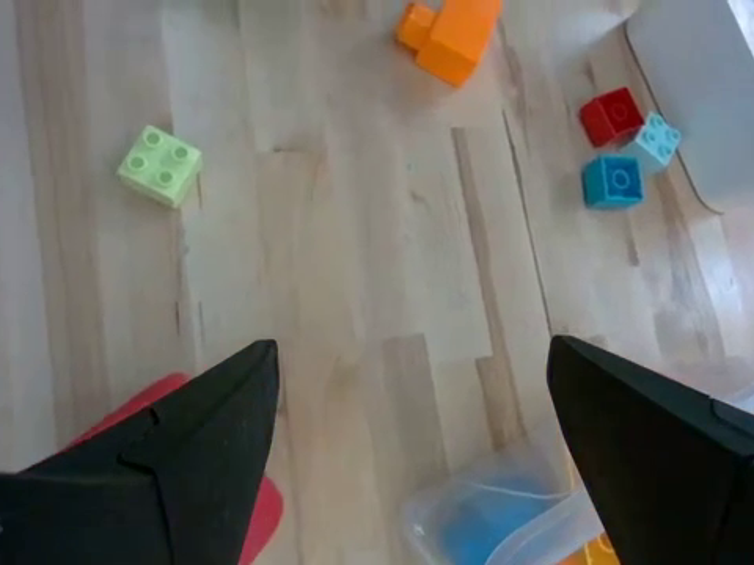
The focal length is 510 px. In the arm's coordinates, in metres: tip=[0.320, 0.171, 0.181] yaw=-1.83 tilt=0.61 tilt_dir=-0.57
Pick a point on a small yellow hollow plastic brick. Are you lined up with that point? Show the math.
Small yellow hollow plastic brick: at (162, 164)
Spot straight below the gripper: (327, 381)
Error right in the image ≈ -0.094 m
Error up in the image ≈ 0.114 m
Image right, in the arm's axes = (cos(yaw), sin(yaw)) = (cos(-1.83), sin(-1.83)) = (-0.256, -0.967)
Image up, in the arm's axes = (-sin(yaw), cos(yaw)) = (0.967, -0.256)
Move = error right × image right + error up × image up = -0.094 × (-0.256, -0.967) + 0.114 × (0.967, -0.256) = (0.134, 0.062) m
New position = tip + move = (0.320, 0.171) + (0.134, 0.062) = (0.454, 0.233) m
Distance to move = √(0.134² + 0.062²) = 0.148 m
Lined up (within 0.02 m)? 0.148 ≥ 0.02, so no
